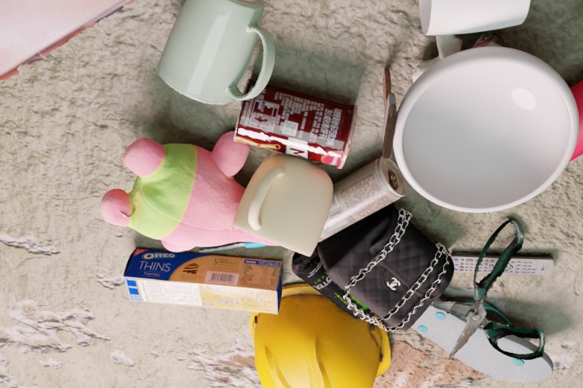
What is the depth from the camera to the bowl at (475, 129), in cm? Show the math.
Edge pixels: (394, 132), (578, 132)
Physical size parallel to the image plane ~ 18.2 cm
Size in the image = 578 - 394 = 184 px
Focal length ~ 680 px
Depth = focal length * physical size / size in the image = 680 * 18.2 / 184 = 67.3 cm
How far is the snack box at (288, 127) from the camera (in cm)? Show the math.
Edge pixels: (240, 110), (351, 137)
Physical size parallel to the image plane ~ 12.3 cm
Size in the image = sqrt((351 - 240)**2 + (137 - 110)**2) = 114 px
Depth = focal length * physical size / size in the image = 680 * 12.3 / 114 = 73.4 cm
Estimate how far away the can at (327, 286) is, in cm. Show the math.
Edge pixels: (292, 255), (373, 313)
Physical size parallel to the image plane ~ 13.2 cm
Size in the image = sqrt((373 - 292)**2 + (313 - 255)**2) = 100 px
Depth = focal length * physical size / size in the image = 680 * 13.2 / 100 = 89.8 cm
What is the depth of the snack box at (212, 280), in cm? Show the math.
Edge pixels: (123, 273), (282, 288)
Physical size parallel to the image plane ~ 21.7 cm
Size in the image = sqrt((282 - 123)**2 + (288 - 273)**2) = 160 px
Depth = focal length * physical size / size in the image = 680 * 21.7 / 160 = 92.2 cm
